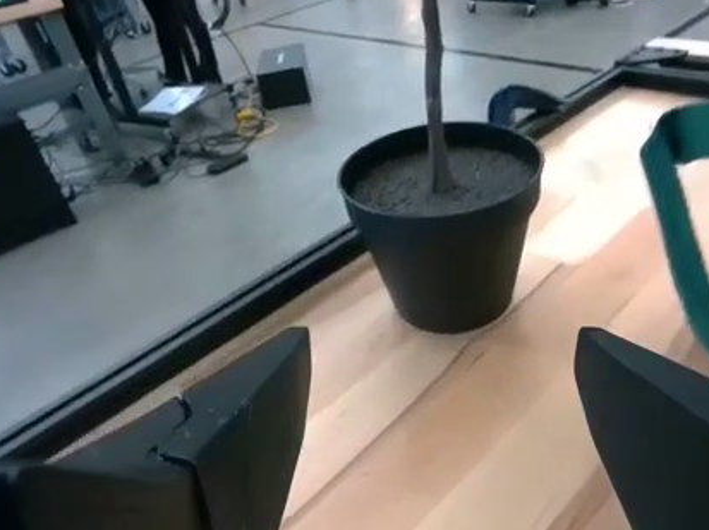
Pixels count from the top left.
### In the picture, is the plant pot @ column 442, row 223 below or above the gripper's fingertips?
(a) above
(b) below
(a)

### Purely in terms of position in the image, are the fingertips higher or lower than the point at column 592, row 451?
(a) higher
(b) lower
(a)

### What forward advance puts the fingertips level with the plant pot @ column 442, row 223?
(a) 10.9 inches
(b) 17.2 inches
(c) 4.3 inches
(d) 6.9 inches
(d)

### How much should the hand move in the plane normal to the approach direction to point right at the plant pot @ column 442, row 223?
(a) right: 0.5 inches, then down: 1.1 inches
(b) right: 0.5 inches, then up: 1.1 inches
(a)

